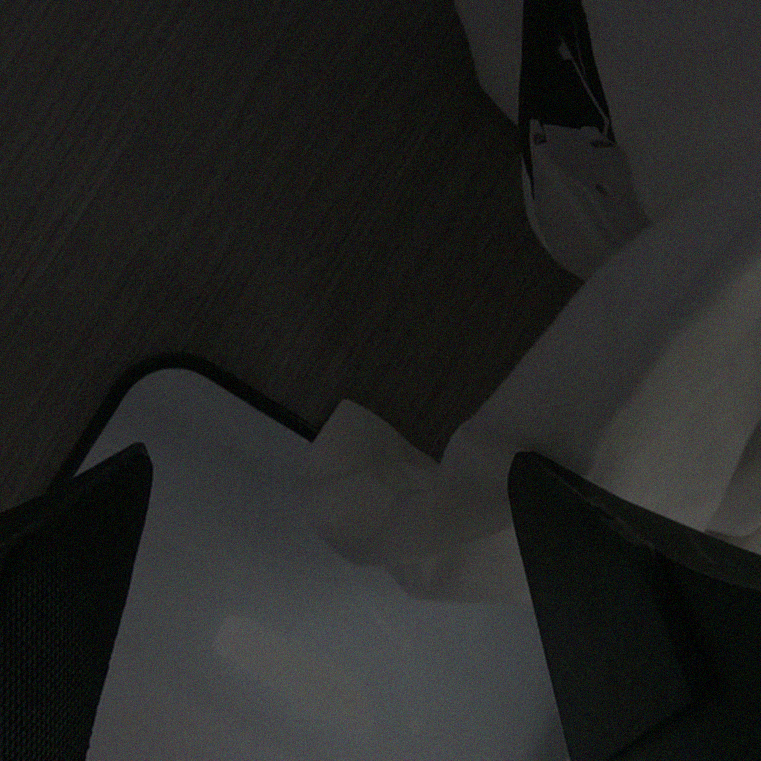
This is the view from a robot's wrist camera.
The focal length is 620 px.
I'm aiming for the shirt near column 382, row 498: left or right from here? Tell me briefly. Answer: It's right for the shirt near column 382, row 498.
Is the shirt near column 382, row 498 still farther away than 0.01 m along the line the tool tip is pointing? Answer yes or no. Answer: yes
